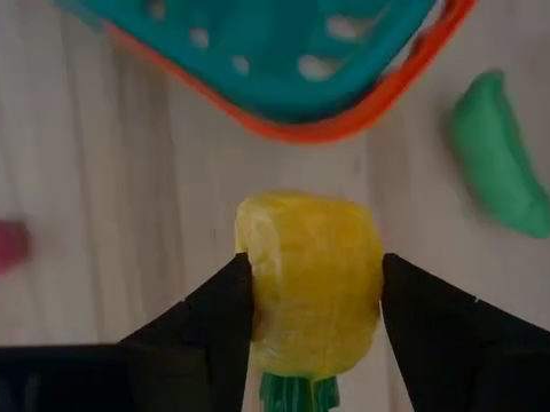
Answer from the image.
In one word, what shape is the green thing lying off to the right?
Curved

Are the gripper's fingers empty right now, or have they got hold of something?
They have something between them.

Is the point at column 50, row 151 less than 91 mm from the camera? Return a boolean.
false

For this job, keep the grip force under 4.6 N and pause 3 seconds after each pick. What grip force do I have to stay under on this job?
The grip force has to stay under 4.6 N.

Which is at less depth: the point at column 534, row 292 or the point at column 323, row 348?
point at column 323, row 348

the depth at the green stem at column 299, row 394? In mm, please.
103

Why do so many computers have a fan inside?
The fan moves air through the computer to keep its parts from overheating.

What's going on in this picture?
A black gripper is holding a yellow object with a green end above a pale wooden surface, with a teal and orange basket-like item and a green object nearby.

